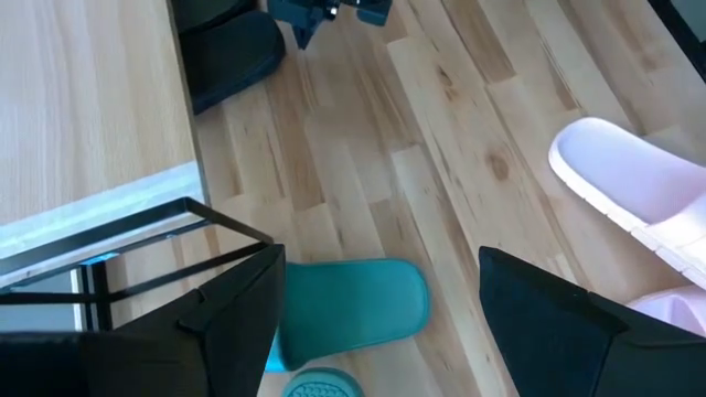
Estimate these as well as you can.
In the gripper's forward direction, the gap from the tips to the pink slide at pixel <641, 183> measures 257 mm.
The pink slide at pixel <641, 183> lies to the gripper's right.
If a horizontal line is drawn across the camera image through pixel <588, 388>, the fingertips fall above it.
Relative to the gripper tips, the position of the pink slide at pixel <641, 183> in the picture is higher.
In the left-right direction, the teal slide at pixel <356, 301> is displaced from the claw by 10 mm to the left.
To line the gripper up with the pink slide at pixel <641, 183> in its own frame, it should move 286 mm to the right and 52 mm down.
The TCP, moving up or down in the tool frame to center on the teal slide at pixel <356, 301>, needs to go 160 mm down.
